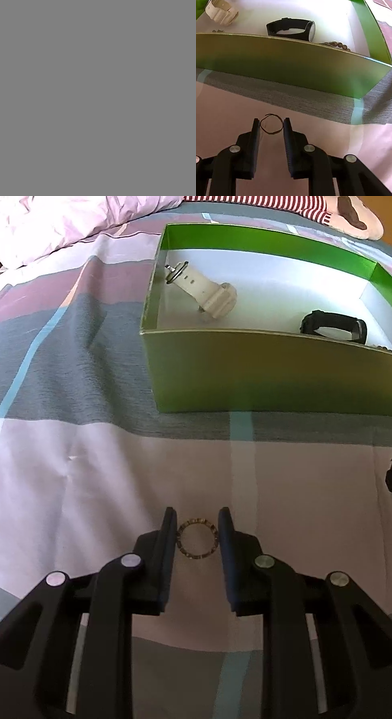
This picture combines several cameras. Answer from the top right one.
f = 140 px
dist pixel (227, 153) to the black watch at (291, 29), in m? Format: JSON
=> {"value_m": 0.205}
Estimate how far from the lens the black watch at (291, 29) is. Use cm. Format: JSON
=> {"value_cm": 20.9}
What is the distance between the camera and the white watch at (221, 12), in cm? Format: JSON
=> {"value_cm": 16.4}
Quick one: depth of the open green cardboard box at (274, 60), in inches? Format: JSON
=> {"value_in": 5.1}
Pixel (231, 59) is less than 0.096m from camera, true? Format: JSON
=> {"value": false}
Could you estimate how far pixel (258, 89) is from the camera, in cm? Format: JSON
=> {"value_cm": 16.1}
